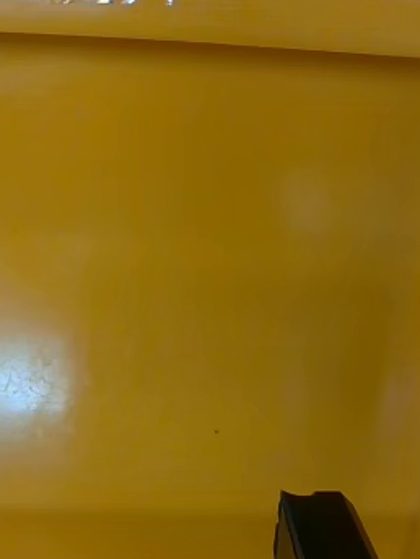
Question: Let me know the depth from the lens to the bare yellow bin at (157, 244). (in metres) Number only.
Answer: 0.250

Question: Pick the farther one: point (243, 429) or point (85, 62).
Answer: point (243, 429)

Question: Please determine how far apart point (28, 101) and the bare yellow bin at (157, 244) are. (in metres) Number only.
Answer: 0.073

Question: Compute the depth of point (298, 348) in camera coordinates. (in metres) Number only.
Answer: 0.282

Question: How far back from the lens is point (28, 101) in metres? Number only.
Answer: 0.217

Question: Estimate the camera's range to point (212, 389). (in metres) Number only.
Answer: 0.286

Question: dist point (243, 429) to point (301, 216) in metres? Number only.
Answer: 0.105

